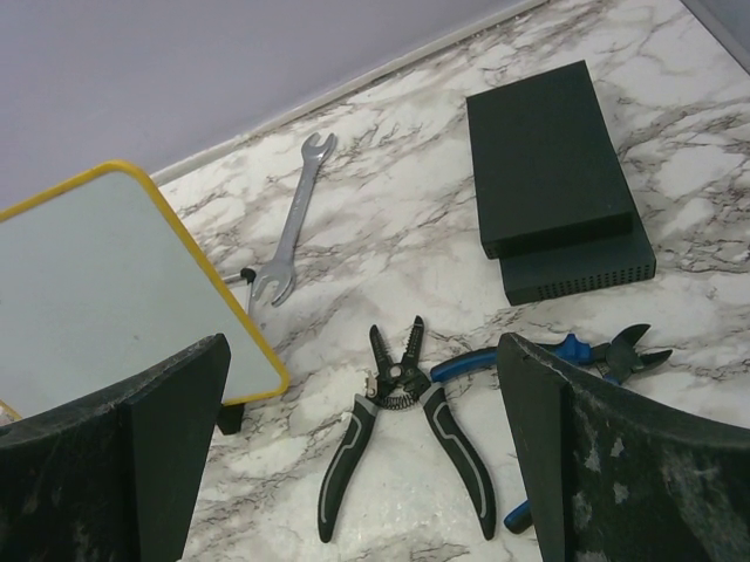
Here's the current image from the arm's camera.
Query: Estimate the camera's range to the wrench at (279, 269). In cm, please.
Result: 46.6
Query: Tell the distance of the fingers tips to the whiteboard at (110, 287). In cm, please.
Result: 26.1
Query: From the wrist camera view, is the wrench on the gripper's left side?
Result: yes
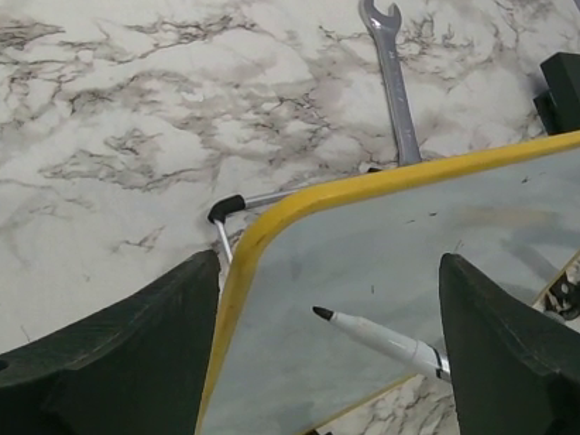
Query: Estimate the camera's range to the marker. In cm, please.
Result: 17.9
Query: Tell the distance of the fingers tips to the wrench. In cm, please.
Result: 40.1
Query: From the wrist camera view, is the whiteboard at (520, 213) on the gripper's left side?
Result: no
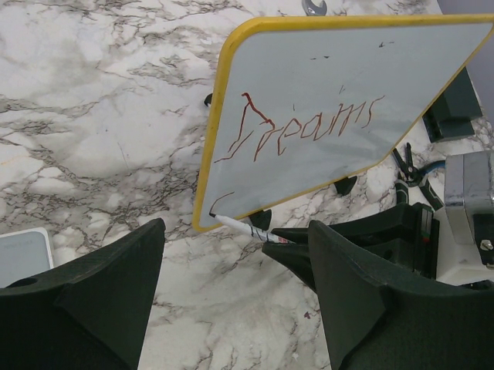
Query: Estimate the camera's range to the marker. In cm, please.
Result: 27.4
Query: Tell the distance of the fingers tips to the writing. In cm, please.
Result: 14.6
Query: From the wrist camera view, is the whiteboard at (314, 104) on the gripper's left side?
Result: no
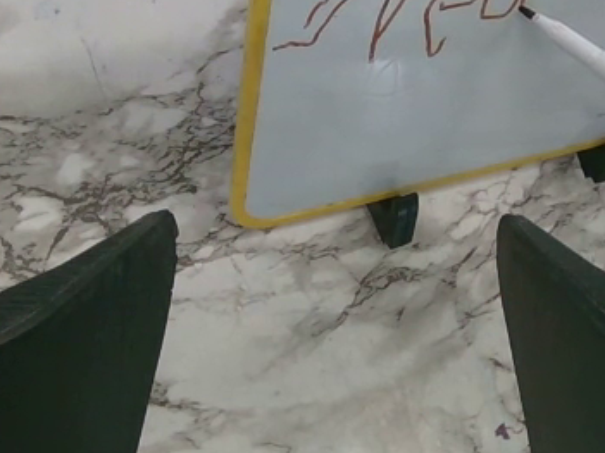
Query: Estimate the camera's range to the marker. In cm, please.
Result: 25.2
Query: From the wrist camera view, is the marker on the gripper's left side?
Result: no
